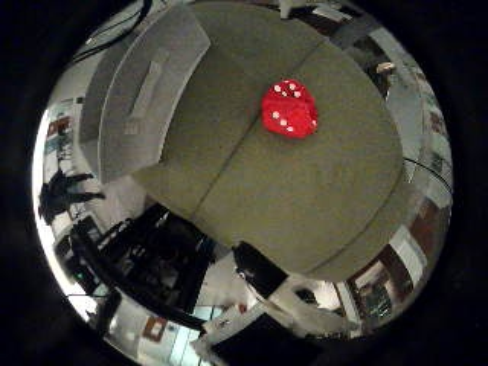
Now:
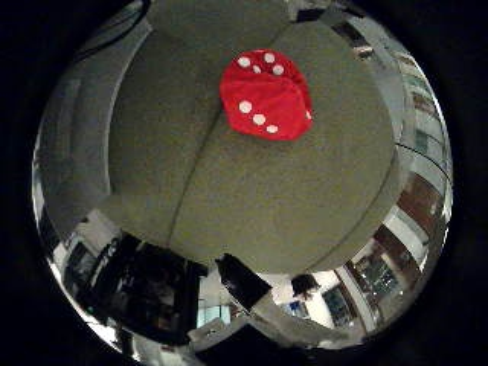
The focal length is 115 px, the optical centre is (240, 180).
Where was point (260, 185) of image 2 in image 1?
[278, 172]
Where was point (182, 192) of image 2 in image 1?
[219, 171]
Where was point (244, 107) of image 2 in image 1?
[275, 115]
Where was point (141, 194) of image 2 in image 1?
[183, 168]
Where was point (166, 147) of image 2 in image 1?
[215, 135]
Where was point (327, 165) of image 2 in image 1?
[332, 165]
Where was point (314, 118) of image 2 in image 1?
[323, 127]
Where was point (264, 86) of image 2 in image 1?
[288, 103]
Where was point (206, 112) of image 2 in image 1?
[248, 115]
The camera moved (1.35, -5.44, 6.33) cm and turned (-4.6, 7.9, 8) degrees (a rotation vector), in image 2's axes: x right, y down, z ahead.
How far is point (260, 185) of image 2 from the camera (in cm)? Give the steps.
In image 1: (278, 172)
Lens distortion: small
Corrected for the turn = (278, 172) rotated by (4.6, -7.9, -8) degrees = (259, 159)
Disparity in y = 159 - 185 = -26 px
Pixels from centre = 159 - 180 = -21 px
Depth = (focal length · move down - pixels from centre · move ahead) / disparity = (115 · (-5.44) - (-21) · 6.33) / (-26) = (-625.6 - (-132.93)) / (-26) = -492.67 / (-26) = 18.9 cm
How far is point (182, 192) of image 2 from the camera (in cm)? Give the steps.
In image 1: (219, 171)
Lens distortion: small
Corrected for the turn = (219, 171) rotated by (4.6, -7.9, -8) degrees = (200, 165)
Disparity in y = 165 - 192 = -27 px
Pixels from centre = 165 - 180 = -15 px
Depth = (focal length · move down - pixels from centre · move ahead) / disparity = (115 · (-5.44) - (-15) · 6.33) / (-27) = (-625.6 - (-94.95)) / (-27) = -530.65 / (-27) = 19.7 cm
